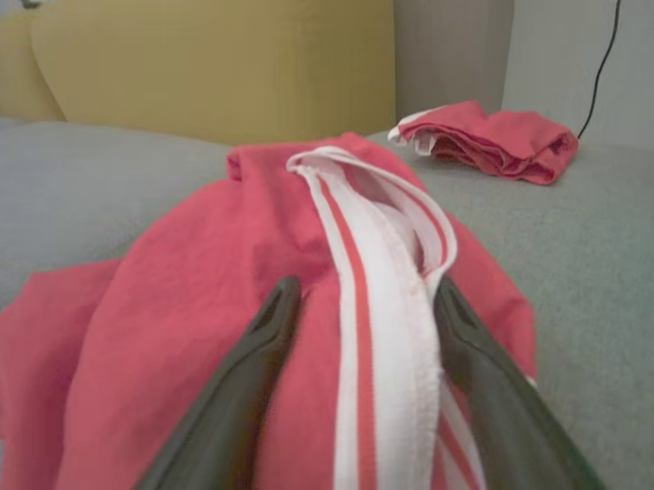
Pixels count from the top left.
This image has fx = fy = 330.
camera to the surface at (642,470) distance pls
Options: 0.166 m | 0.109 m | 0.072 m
0.109 m
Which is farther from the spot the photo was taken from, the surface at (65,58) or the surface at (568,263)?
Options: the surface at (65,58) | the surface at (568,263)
the surface at (65,58)
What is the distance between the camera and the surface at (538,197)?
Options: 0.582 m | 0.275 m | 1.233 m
0.275 m
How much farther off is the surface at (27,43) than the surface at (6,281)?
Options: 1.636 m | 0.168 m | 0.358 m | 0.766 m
0.766 m
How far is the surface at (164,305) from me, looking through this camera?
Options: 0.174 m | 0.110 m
0.110 m
